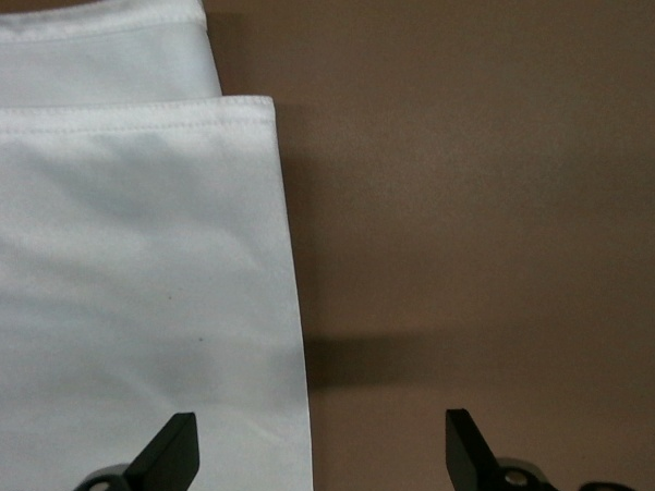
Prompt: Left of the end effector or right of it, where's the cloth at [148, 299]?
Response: left

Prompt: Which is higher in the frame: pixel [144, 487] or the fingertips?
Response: In the frame, the fingertips appear higher than pixel [144, 487].

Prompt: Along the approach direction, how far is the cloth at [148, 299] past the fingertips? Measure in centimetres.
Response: About 3.5cm along the axis.

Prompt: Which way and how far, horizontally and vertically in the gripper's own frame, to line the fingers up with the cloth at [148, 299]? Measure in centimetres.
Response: Move 8.2cm to the left and 3.9cm up.

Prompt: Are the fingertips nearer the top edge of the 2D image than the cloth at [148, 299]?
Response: No.

